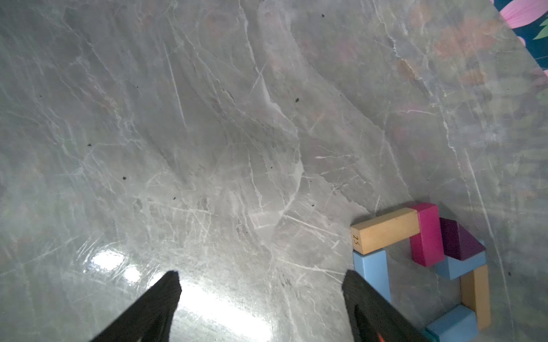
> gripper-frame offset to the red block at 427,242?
Right: 17.8 cm, down: 7.3 cm and forward: 9.3 cm.
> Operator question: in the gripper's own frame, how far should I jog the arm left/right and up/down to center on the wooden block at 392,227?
Right: 13.3 cm and down: 5.1 cm.
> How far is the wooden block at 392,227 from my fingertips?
Approximately 17.0 cm.
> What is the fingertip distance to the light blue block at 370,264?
Approximately 14.9 cm.
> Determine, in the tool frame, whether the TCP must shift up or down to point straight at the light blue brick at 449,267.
Down.
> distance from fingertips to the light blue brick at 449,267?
Approximately 25.1 cm.
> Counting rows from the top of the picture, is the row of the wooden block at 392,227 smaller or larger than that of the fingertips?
Smaller.
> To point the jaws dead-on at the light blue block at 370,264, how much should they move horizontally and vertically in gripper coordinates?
Right: 10.5 cm and down: 7.8 cm.
